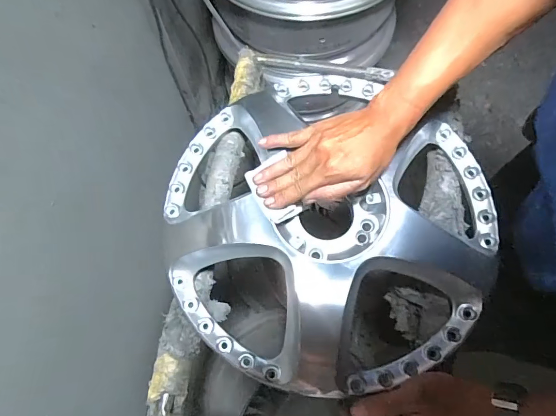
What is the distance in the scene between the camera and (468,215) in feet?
1.665

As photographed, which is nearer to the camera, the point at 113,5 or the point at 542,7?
the point at 542,7

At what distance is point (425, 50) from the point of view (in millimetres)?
377

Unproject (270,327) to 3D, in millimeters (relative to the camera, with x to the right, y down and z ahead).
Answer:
(-17, 266, 835)

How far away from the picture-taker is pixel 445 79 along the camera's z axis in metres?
0.376

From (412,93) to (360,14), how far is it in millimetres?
456

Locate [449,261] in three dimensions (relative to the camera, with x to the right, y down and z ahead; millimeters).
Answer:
(196, 62, 429)

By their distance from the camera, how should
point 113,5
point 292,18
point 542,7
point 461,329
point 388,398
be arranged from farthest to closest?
1. point 292,18
2. point 113,5
3. point 461,329
4. point 388,398
5. point 542,7

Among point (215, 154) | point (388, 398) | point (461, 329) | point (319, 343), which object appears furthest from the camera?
point (215, 154)

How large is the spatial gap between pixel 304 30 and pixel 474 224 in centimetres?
52.6

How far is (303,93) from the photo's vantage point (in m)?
0.553

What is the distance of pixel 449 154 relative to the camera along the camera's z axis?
508 mm

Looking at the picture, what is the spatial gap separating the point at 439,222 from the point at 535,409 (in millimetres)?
229

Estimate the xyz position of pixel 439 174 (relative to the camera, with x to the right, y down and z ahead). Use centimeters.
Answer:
(22.2, -4.6, 51.8)

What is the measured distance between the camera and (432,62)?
373 mm

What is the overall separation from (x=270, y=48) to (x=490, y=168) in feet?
2.957

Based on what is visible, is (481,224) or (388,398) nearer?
(388,398)

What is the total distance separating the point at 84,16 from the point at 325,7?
16.53 inches

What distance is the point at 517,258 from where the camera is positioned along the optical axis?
53.1 cm

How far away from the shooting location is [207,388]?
79.7 centimetres

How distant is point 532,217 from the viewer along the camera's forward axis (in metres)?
0.465

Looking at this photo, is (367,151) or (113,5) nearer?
(367,151)

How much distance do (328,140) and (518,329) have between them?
351 mm
